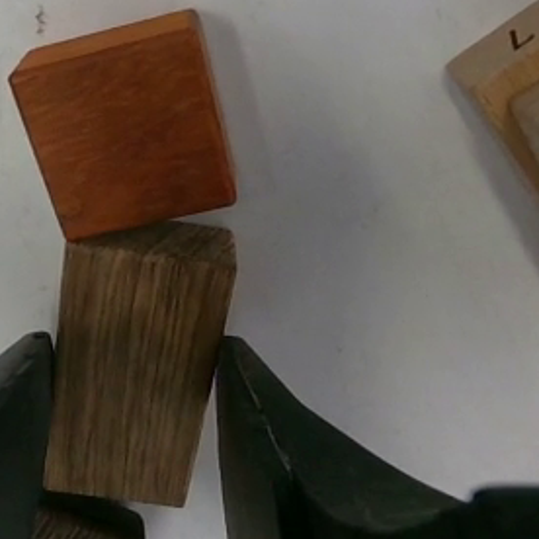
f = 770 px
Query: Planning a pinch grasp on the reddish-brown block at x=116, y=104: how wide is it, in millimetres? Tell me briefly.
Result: For the reddish-brown block at x=116, y=104, the width is 30 millimetres.
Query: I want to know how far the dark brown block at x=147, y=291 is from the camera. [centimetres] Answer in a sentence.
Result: Looking through the camera, the dark brown block at x=147, y=291 is about 13.3 centimetres away.
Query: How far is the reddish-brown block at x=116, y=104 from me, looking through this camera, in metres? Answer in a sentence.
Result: In this image, the depth of the reddish-brown block at x=116, y=104 is roughly 0.117 metres.
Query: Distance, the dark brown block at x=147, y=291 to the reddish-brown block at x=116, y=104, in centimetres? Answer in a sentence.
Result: The vector from the dark brown block at x=147, y=291 to the reddish-brown block at x=116, y=104 has a length of 3.3 centimetres.
